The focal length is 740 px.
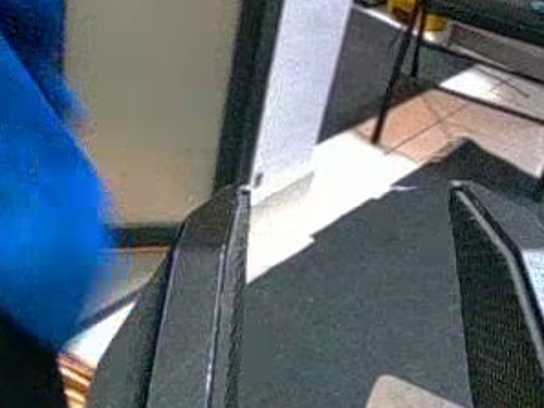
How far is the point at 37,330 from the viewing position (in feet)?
0.77

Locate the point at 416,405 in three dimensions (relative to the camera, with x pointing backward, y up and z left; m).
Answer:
(-1.152, -0.299, -0.216)

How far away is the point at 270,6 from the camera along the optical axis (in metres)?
1.10

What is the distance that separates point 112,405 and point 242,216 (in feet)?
0.11

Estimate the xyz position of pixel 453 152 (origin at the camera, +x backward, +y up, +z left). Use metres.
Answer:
(-1.764, 0.124, -0.432)

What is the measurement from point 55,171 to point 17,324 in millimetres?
50

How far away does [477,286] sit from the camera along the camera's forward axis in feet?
0.33

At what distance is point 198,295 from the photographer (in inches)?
3.28

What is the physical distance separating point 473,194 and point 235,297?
0.04 metres

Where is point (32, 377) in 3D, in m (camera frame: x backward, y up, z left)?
(-0.238, -0.054, 0.075)

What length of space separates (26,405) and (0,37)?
115 mm

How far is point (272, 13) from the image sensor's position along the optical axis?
1114mm

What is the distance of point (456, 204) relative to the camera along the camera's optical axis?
0.357 feet

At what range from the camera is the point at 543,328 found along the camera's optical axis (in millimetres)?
79

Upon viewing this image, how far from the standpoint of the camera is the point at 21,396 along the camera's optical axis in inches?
9.17

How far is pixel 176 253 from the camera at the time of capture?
0.296 ft
